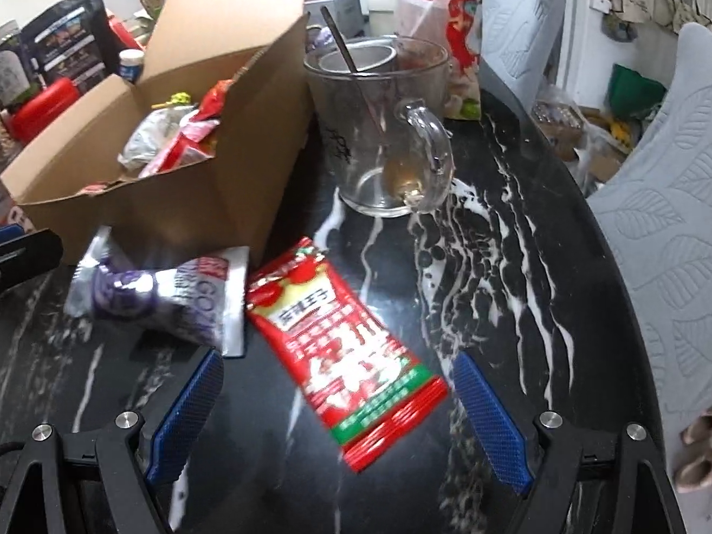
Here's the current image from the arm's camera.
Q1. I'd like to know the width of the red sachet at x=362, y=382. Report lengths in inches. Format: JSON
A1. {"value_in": 2.1}

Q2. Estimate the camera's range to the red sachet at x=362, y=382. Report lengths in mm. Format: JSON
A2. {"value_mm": 150}

